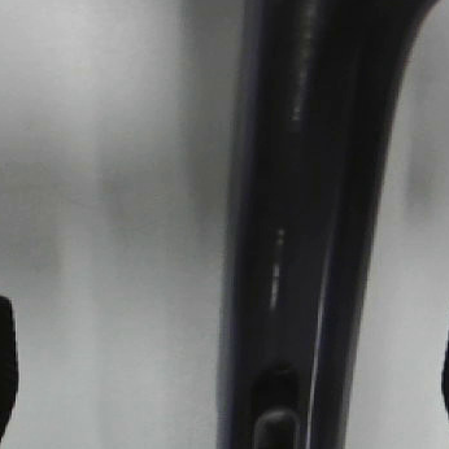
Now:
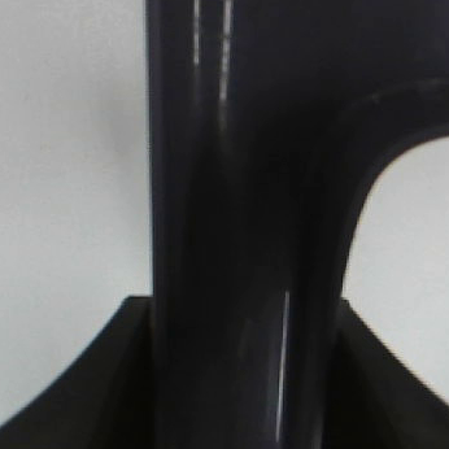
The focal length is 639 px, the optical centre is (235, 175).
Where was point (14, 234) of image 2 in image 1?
out of view
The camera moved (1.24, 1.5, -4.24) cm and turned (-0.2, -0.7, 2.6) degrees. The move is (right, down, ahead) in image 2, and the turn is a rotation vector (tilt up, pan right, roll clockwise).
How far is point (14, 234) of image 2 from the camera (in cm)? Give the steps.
In image 1: out of view, so can't triangulate
Estimated depth ≈ 20.2 cm
